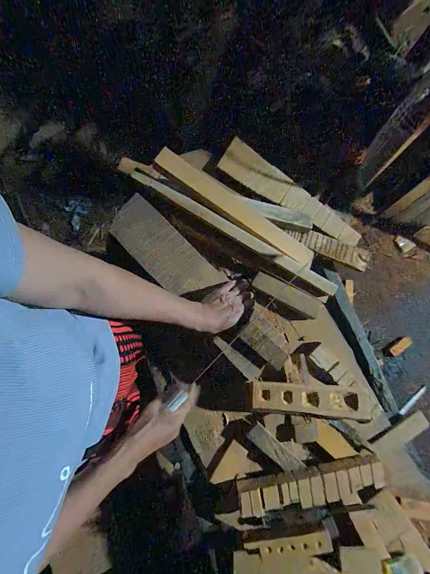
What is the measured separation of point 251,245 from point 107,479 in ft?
1.569

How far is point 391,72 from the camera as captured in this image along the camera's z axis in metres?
0.477

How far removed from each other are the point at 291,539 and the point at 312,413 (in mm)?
229

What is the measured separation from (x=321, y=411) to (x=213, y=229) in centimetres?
44.1

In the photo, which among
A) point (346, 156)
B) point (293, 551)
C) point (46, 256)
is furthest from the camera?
point (346, 156)

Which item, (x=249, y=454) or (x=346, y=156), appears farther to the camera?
(x=346, y=156)

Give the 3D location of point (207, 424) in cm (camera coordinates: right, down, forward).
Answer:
(-1.7, 30.3, 56.2)

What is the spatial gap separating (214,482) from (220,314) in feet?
1.203

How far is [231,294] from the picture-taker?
49.2 centimetres

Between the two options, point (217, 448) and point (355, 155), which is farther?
point (355, 155)

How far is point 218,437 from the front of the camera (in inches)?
21.93

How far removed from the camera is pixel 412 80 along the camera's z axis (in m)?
0.509

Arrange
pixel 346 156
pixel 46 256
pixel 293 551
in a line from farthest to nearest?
pixel 346 156
pixel 293 551
pixel 46 256

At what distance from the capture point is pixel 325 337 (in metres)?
0.600

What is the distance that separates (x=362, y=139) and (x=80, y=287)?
697 mm

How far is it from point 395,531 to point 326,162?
853 mm

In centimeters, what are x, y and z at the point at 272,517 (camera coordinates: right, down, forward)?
(11.3, 45.4, 50.3)

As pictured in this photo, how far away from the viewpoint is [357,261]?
24.46 inches

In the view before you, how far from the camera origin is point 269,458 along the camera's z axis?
53.4 cm

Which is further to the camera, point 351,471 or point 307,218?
point 307,218

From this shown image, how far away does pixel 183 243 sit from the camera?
1.791 feet

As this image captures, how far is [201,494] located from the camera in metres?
0.530

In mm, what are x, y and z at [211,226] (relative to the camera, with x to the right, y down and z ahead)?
(-8, -130, 554)
